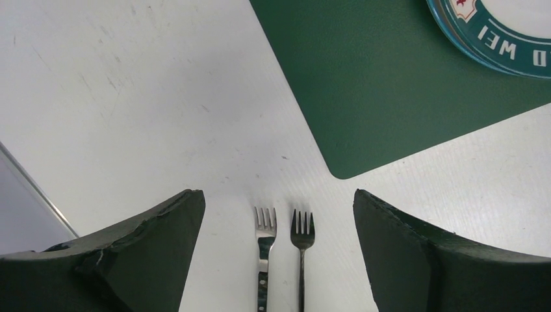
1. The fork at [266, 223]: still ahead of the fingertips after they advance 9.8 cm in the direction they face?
No
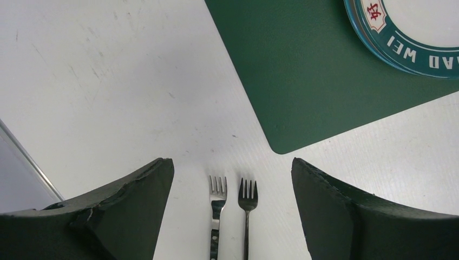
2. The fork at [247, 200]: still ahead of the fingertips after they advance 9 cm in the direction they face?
No
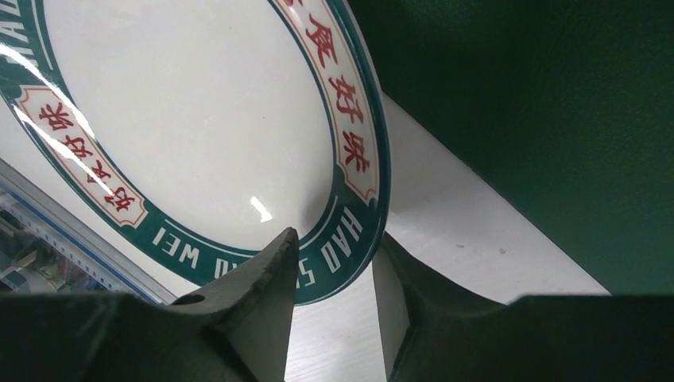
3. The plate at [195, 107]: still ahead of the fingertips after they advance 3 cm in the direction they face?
Yes
